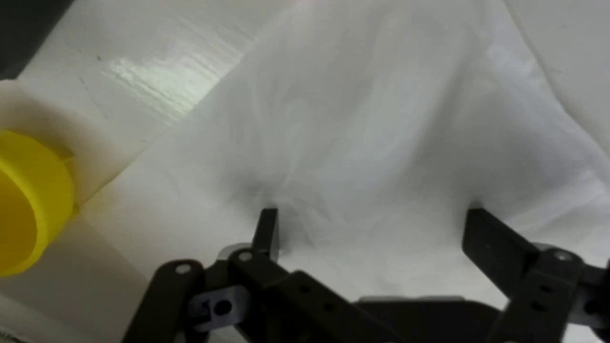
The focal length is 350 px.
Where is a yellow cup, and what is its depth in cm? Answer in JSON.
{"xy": [35, 205], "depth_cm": 12.8}
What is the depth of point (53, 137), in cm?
15.6
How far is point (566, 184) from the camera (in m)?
0.146
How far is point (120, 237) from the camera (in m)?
0.174
